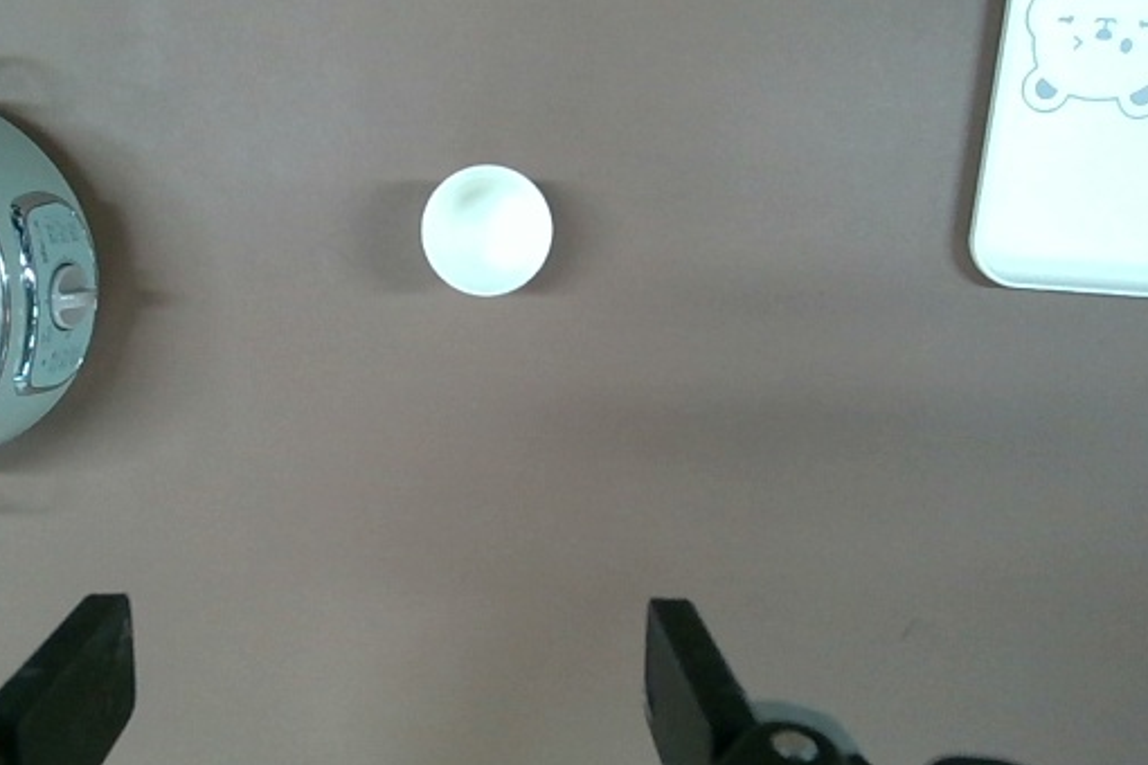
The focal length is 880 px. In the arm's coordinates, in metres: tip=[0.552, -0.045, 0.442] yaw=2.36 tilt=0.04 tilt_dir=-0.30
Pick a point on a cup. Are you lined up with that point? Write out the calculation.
Cup: pixel (489, 230)
Where the gripper would land: (451, 337)
Offset right in the picture ≈ 0.026 m
Offset up in the picture ≈ 0.074 m
Picture right, in the arm's axes = (cos(yaw), sin(yaw)) = (cos(2.36), sin(2.36)) = (-0.710, 0.704)
Picture up, in the arm's axes = (-sin(yaw), cos(yaw)) = (-0.704, -0.710)
Move = offset right · picture right + offset up · picture up = 0.026 · (-0.710, 0.704) + 0.074 · (-0.704, -0.710) = (-0.071, -0.034) m
Target = tip + move = (0.552, -0.045) + (-0.071, -0.034) = (0.481, -0.079) m
Length of the move = √((-0.071)² + (-0.034)²) = 0.079 m
Lined up (within 0.02 m)? 0.079 ≥ 0.02, so no
